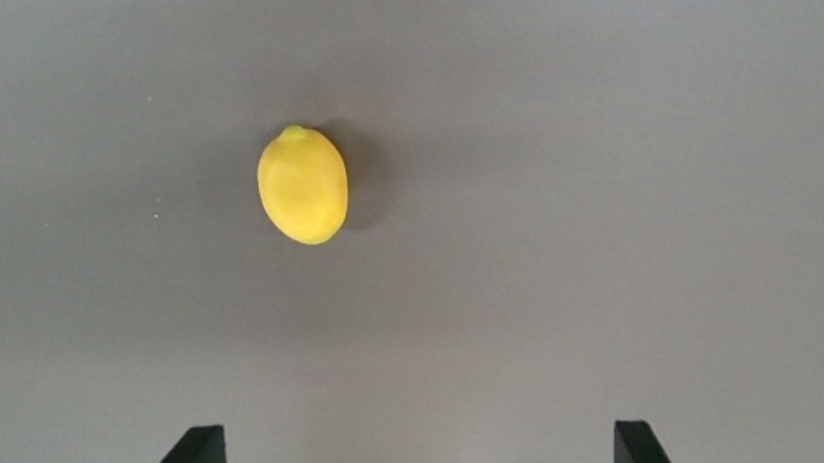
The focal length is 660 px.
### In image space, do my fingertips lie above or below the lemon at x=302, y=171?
below

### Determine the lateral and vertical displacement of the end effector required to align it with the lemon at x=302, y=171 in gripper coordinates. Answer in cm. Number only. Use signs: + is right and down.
-10.1, -4.1

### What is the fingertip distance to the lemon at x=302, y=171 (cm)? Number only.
33.0

